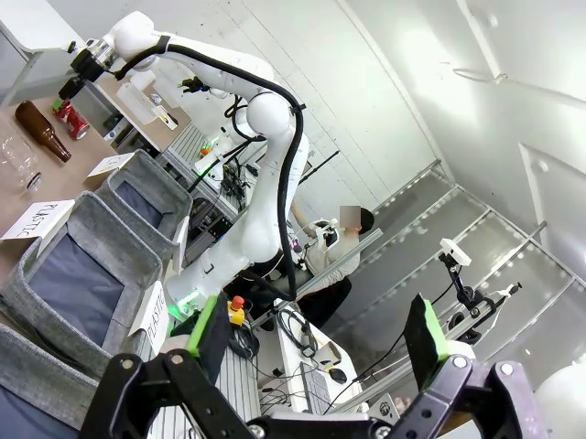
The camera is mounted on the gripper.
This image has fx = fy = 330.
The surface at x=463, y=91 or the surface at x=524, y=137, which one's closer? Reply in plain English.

The surface at x=524, y=137 is closer to the camera.

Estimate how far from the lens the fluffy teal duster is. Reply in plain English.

I can't tell, because I don't see any fluffy teal duster.

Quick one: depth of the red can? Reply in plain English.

Close to 74 cm.

